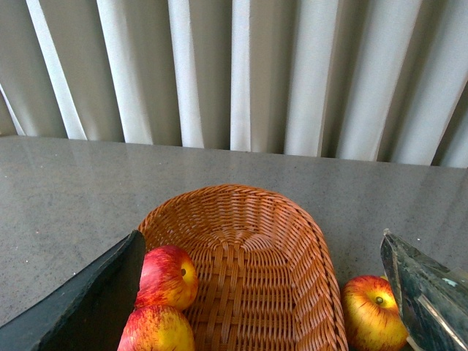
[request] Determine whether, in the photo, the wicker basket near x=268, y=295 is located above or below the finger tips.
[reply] In the photo, the wicker basket near x=268, y=295 is below the finger tips.
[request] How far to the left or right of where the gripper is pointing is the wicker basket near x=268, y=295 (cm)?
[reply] 3.2 centimetres right or so.
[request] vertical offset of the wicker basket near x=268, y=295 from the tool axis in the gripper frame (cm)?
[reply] You'd move 21.6 centimetres down.
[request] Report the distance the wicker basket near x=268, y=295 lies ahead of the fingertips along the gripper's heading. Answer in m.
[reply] 0.147 metres or so.
